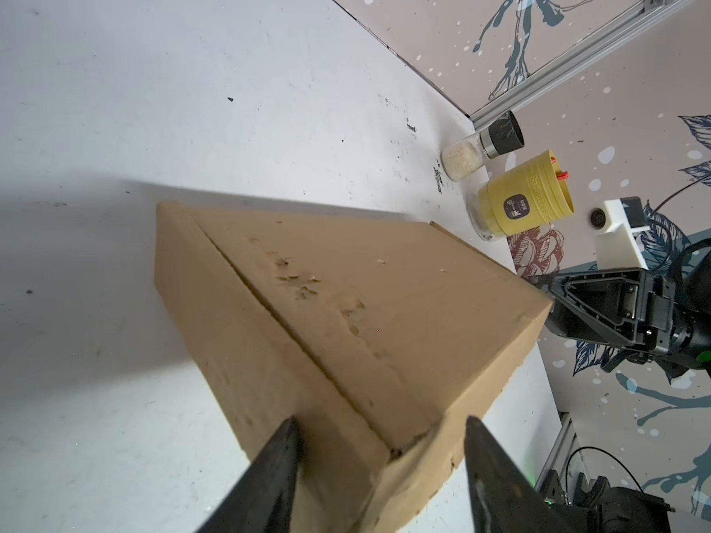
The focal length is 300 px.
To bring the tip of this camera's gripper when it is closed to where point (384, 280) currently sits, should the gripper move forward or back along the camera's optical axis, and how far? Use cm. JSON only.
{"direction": "forward", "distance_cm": 7.1}

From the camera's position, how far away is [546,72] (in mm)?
668

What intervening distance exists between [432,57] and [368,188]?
426mm

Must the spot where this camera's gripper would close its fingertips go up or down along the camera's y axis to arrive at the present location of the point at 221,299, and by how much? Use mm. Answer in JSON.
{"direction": "up", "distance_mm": 37}

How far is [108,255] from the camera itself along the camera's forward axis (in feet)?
0.581

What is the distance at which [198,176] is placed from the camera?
22.3cm

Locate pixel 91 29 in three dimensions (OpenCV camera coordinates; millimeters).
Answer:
(-165, -140, 201)

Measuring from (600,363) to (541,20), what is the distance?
68.5 cm

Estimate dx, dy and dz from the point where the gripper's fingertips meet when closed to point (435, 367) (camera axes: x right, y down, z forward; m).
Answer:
(0.023, -0.013, 0.017)

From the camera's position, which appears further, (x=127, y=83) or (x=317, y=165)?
(x=317, y=165)

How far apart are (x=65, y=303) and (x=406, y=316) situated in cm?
16.8

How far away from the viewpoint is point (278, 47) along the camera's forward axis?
1.044 feet

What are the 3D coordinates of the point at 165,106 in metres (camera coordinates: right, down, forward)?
(-0.132, -0.105, 0.220)

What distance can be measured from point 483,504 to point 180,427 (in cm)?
16.7

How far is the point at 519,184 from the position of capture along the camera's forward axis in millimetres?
491

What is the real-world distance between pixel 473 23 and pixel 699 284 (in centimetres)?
54.3

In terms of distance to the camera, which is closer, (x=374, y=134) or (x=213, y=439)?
(x=213, y=439)

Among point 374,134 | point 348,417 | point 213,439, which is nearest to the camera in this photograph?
point 348,417

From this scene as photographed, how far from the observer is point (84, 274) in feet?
0.553

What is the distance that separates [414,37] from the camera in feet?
1.815

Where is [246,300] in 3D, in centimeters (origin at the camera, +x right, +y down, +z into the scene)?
(-4.0, 1.2, 11.8)

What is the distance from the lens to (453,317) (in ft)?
0.506

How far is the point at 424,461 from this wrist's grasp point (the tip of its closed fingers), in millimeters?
18

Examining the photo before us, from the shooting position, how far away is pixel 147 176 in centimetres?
20.0

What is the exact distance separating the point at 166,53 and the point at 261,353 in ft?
0.783

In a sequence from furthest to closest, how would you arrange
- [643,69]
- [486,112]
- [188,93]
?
[486,112] > [643,69] > [188,93]

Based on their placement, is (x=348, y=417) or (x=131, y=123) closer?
(x=348, y=417)
